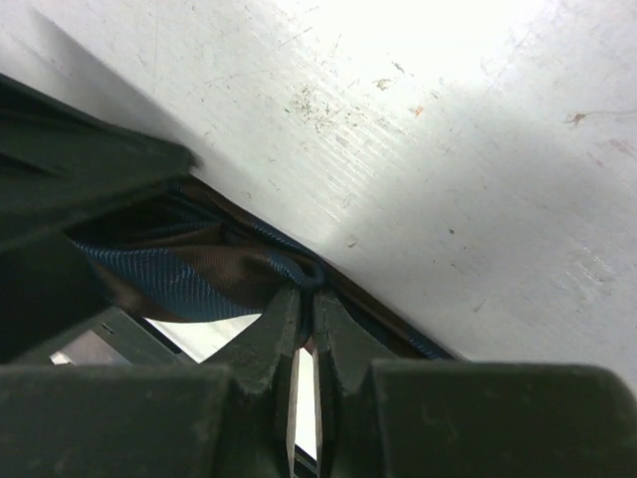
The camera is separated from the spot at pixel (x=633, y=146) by 7.2 cm.
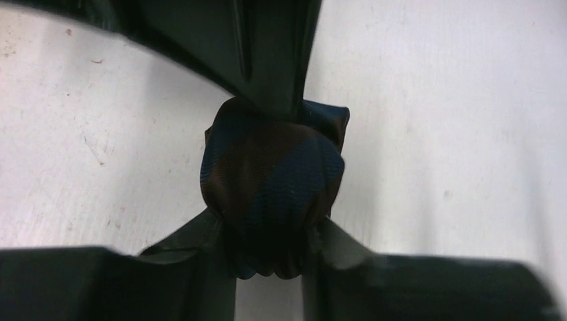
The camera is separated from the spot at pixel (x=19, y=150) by 16.0 cm.
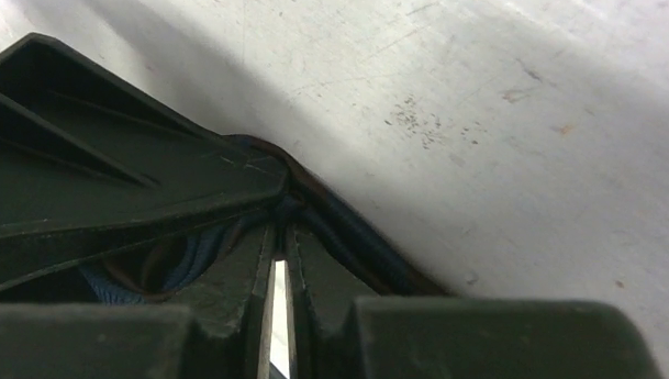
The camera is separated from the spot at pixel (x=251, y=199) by 12.5 cm.
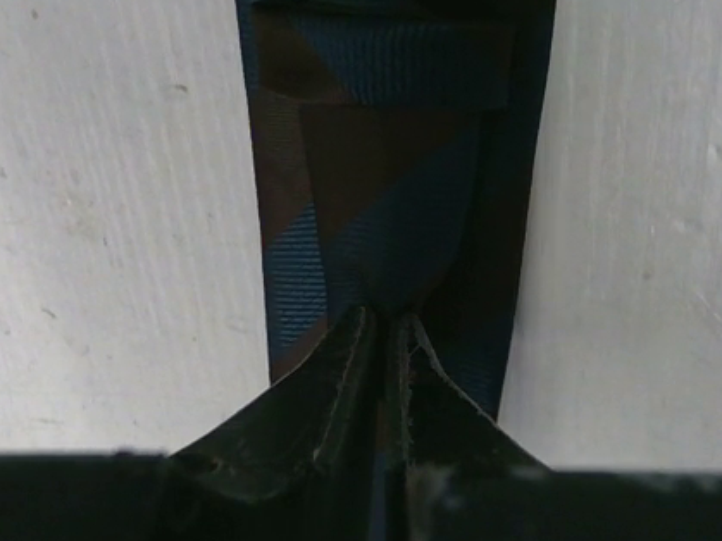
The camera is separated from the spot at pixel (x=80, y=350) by 19.0 cm.
